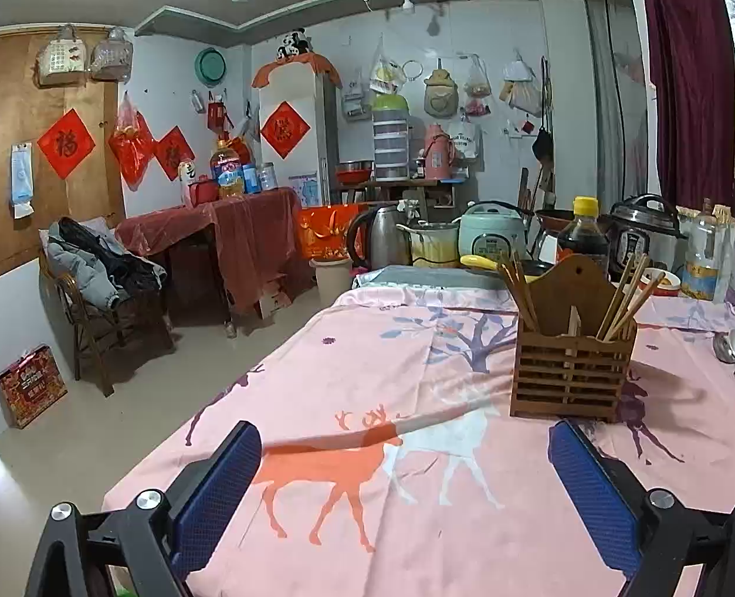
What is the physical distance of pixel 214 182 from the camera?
169.2 cm

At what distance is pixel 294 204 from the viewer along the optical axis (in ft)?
7.581

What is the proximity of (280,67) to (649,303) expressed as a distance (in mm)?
2772

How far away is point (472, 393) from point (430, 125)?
2.403m

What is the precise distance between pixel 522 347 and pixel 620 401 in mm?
187

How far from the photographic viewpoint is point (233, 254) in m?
1.789

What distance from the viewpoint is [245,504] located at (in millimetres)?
317

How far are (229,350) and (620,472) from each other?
197.7cm

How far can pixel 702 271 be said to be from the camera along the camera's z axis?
0.624 m

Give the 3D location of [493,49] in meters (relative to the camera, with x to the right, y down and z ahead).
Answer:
(0.849, -1.843, 2.057)

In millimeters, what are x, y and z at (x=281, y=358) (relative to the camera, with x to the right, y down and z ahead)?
(-151, 102, 614)

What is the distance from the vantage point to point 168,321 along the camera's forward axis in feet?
7.072

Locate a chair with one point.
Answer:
(79,322)

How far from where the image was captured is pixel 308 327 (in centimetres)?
72.9

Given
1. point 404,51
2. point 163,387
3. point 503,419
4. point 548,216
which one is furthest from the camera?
point 404,51

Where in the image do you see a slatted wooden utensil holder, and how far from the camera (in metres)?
(573, 375), 0.376 metres

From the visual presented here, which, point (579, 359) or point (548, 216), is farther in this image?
point (548, 216)

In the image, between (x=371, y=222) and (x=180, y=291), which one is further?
(x=180, y=291)

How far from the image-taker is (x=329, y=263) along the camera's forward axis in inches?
88.01
